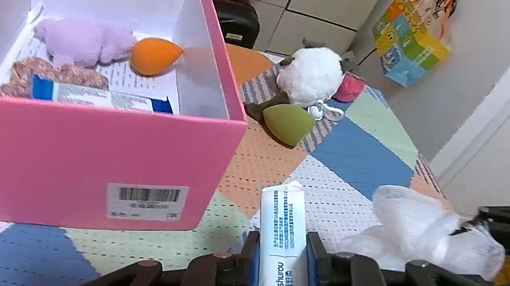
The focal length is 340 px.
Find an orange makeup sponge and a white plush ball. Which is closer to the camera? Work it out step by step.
Orange makeup sponge: pixel (153, 54), depth ≈ 32.4 cm
White plush ball: pixel (313, 76), depth ≈ 38.9 cm
Comparison: 32.4 < 38.9
Closer to the camera: orange makeup sponge
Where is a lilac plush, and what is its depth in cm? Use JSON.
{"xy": [79, 41], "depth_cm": 28.0}
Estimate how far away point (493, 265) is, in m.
0.17
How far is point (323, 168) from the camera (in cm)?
36.3
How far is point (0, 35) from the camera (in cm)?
23.0
